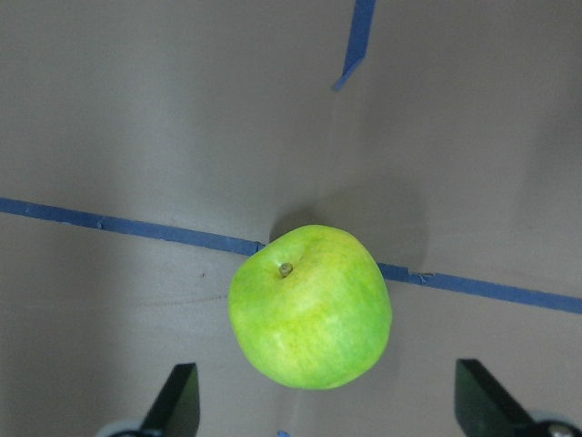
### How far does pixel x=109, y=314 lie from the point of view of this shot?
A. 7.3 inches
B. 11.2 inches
B. 11.2 inches

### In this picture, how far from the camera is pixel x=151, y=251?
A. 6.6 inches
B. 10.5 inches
B. 10.5 inches

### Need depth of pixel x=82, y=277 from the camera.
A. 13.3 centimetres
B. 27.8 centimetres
B. 27.8 centimetres

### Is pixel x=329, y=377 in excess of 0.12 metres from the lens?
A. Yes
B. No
A. Yes

